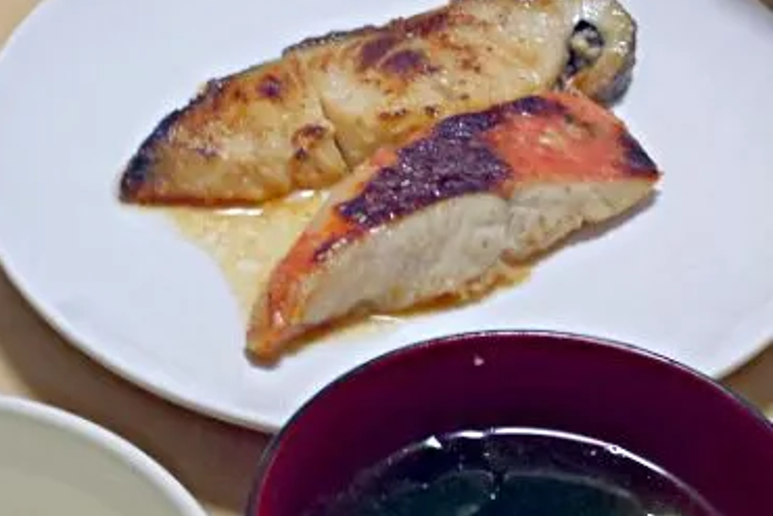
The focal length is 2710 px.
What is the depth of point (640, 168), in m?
0.63
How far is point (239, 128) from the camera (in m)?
0.65
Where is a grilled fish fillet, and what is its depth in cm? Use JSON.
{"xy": [379, 95], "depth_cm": 66.4}
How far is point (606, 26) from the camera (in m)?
0.67
